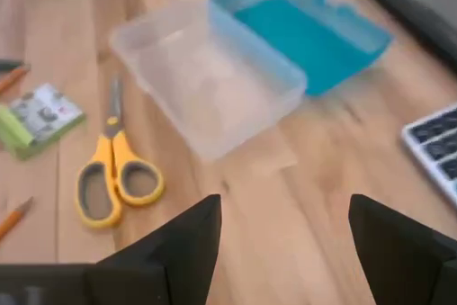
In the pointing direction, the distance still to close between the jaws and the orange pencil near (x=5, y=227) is 11.5cm.
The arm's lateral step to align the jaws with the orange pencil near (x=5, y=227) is 23.0cm left.
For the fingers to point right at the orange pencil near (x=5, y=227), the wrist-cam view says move down.
